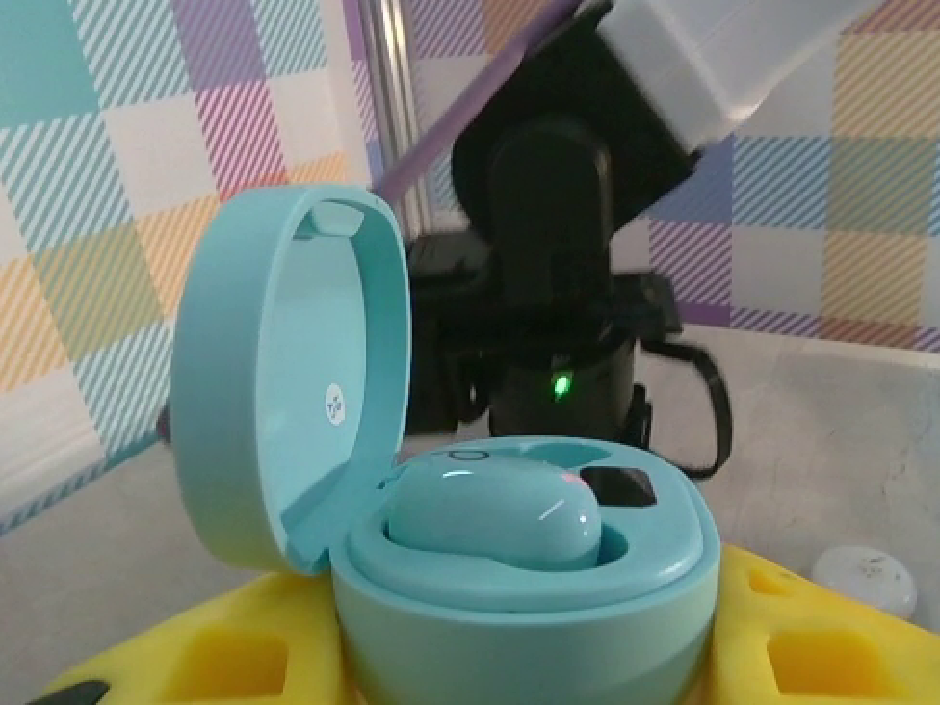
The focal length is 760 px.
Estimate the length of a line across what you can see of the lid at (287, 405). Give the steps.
Actual span ≈ 3.5 cm
Edges: (276, 569), (303, 188)
Span in pixels = √((303 − 276)² + (569 − 188)²) = 382 px
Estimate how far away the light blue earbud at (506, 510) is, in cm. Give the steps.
Actual span ≈ 2.0 cm
Edges: (394, 490), (600, 527)
Span in pixels = √((600 − 394)² + (527 − 490)²) = 209 px
Depth = focal length × actual span / span in pixels = 760 × 2.0 / 209 = 7.3 cm
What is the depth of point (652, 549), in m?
0.068
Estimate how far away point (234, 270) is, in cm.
6.2
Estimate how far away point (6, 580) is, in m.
0.469
